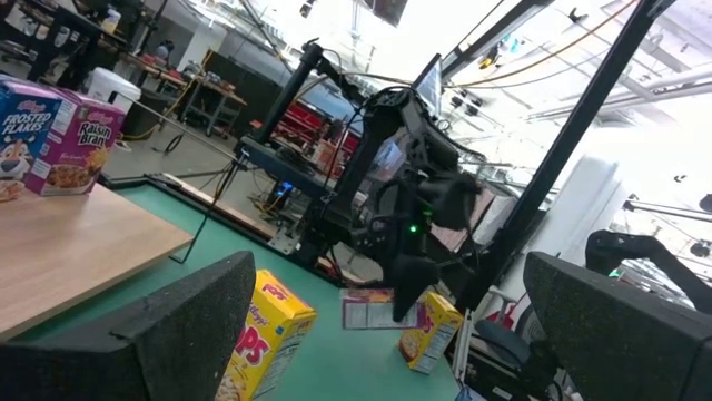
[request] I need to know whether the blue cereal box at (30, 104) is less than 80 centimeters from the hand's fingertips.
[reply] Yes.
